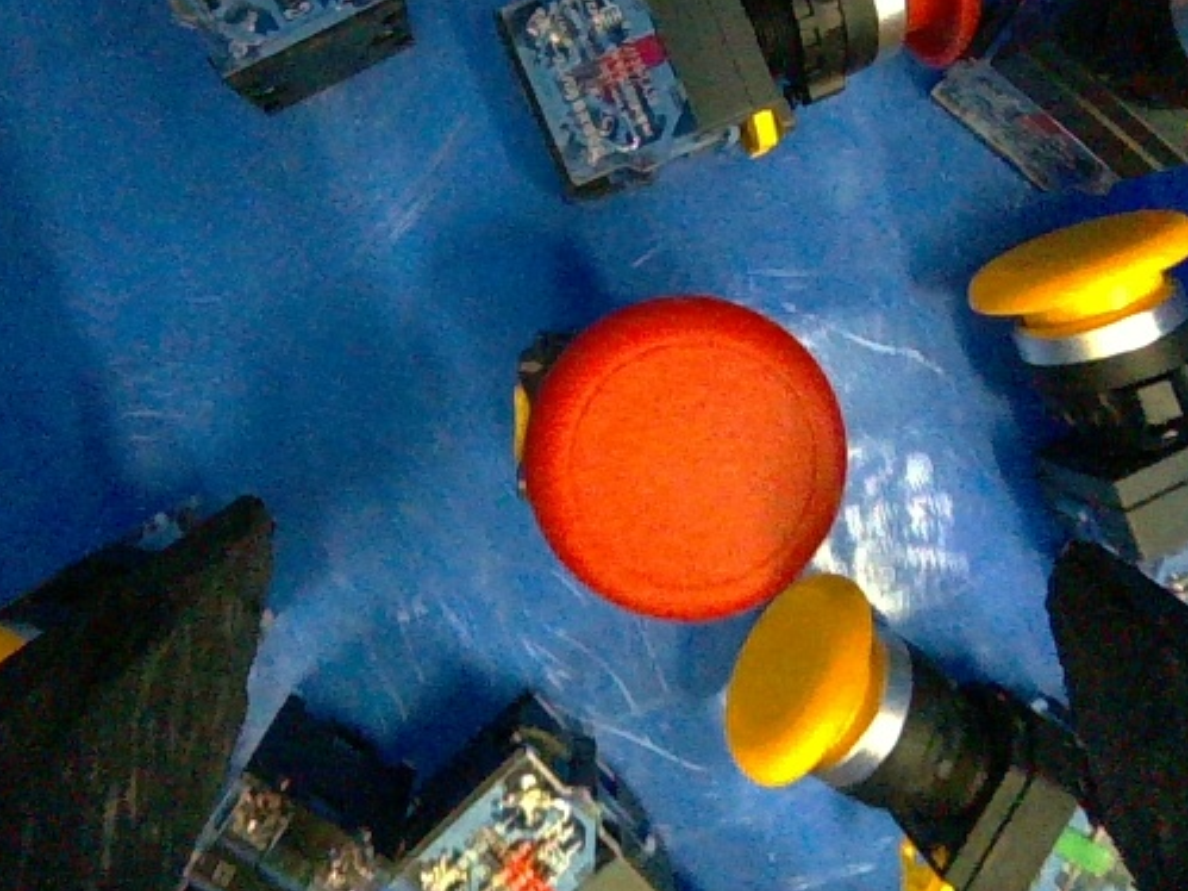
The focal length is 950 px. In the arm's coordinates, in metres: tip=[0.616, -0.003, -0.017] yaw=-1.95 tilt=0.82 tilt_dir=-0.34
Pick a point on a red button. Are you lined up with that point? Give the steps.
Red button: at (682, 453)
Spot straight below the gripper: (654, 540)
Gap right in the image ≈ 0.003 m
Gap up in the image ≈ 0.010 m
Image right, in the arm's axes = (cos(yaw), sin(yaw)) = (cos(-1.95), sin(-1.95)) = (-0.370, -0.929)
Image up, in the arm's axes = (-sin(yaw), cos(yaw)) = (0.929, -0.370)
Move = gap right * image right + gap up * image up = 0.003 * (-0.370, -0.929) + 0.010 * (0.929, -0.370) = (0.008, -0.006) m
Goal = tip + move = (0.616, -0.003) + (0.008, -0.006) = (0.624, -0.009) m
Distance to move = sqrt(0.008^2 + (-0.006)^2) = 0.010 m
Lined up (within 0.02 m)? 0.010 < 0.02, so yes
